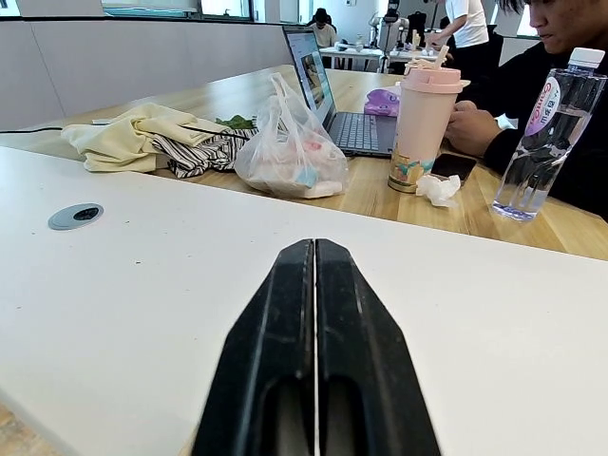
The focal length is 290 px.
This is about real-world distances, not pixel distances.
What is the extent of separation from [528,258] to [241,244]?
345 millimetres

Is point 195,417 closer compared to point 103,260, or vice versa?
point 195,417

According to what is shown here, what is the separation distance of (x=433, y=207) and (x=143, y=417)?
45.6cm

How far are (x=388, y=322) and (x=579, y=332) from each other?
0.313 m

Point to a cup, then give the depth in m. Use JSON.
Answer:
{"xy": [423, 119], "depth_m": 0.431}

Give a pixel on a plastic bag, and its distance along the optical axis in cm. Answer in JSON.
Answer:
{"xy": [291, 151], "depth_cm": 45.6}

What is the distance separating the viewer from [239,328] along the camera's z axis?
64mm

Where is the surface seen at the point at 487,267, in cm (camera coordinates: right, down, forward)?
(20.4, 3.4, 33.3)

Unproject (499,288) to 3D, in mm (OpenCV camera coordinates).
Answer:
(201, 54, 307)

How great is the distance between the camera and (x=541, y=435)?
0.193 meters

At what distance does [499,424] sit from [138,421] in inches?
9.60

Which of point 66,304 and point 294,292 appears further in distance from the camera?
point 66,304

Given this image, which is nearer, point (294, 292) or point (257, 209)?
point (294, 292)

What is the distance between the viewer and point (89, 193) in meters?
0.428

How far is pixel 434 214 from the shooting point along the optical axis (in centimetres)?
46.0

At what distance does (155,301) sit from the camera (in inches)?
10.70

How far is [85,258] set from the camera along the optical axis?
0.315 m

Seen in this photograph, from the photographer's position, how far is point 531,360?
0.239 metres

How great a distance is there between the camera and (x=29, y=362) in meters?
0.217

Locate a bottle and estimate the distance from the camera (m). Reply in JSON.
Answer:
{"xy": [547, 133], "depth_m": 0.371}
